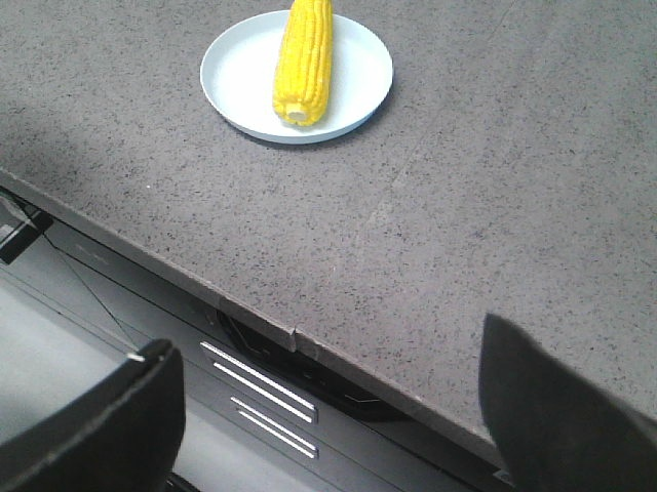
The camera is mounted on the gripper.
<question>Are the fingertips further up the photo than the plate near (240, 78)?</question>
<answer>no</answer>
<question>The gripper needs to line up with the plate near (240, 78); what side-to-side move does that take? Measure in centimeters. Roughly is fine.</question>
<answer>9 to the left</answer>
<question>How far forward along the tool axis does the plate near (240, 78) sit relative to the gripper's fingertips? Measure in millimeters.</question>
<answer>425</answer>
